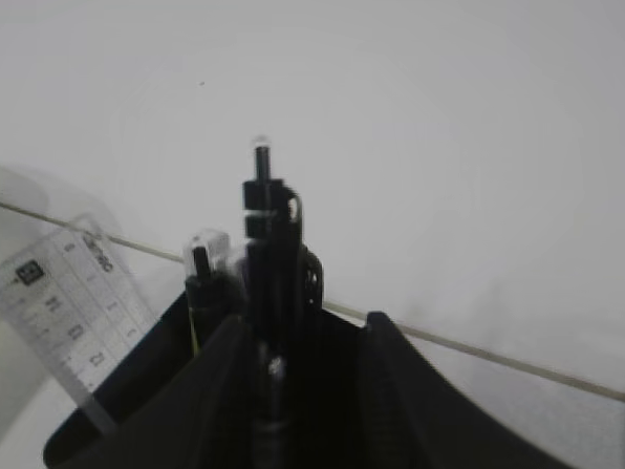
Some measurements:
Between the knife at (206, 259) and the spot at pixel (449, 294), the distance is 176 millimetres.
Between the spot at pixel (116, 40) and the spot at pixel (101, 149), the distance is 156 millimetres.
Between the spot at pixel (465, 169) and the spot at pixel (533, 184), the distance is 45 millimetres.
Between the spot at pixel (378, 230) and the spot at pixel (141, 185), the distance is 159 millimetres.
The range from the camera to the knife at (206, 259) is 149 millimetres.
